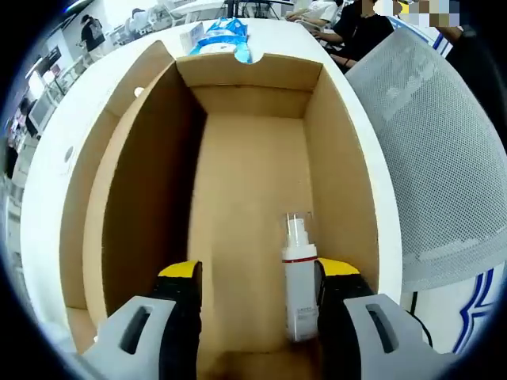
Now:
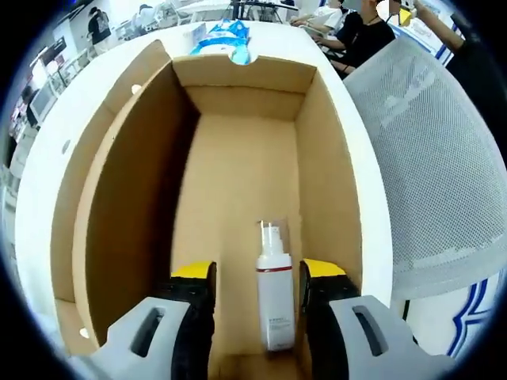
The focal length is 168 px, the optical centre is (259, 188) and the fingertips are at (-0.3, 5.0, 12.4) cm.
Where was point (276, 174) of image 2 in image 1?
[288, 171]
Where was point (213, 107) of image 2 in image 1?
[220, 107]
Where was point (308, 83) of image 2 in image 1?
[314, 80]
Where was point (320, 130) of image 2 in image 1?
[330, 127]
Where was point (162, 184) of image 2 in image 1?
[173, 184]
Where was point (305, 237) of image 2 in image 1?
[320, 232]
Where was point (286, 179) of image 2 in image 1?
[298, 176]
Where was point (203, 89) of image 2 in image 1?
[209, 89]
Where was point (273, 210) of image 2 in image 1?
[287, 206]
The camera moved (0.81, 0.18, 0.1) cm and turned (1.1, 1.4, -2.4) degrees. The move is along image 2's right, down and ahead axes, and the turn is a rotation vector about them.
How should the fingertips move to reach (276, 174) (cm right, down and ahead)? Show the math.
Same point in image 1: (288, 171)
Lens distortion: small
With the camera's turn undone = (288, 171) rotated by (-1.1, -1.4, 2.4) degrees = (284, 175)
Disparity in x = 284 − 276 = 8 px, too small to triangulate
Depth ≈ 18.0 cm
Right of the camera = (x − centre x) × depth / focal length = (276 − 259) × 18.0 / 168 = 1.8 cm
Down from the camera = (y − centre y) × depth / focal length = (174 − 188) × 18.0 / 168 = -1.5 cm
From the fingertips = (right, down, depth) − fingertips = (1.8, -1.5, 18.0) − (-0.3, 5.0, 12.4) = (2.1, -6.5, 5.6) cm
Between the fingers? no
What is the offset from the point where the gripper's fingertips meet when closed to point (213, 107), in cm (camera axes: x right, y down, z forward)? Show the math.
Same point in image 1: (220, 107)
Lens distortion: too large to triangulate
Depth ≈ 18.5 cm
Right of the camera ≈ -5.8 cm
Down from the camera ≈ -10.0 cm
From the fingertips = (right, down, depth) − fingertips = (-5.8, -10.0, 18.5) − (-0.3, 5.0, 12.4) = (-5.5, -15.0, 6.1) cm
Between the fingers? no
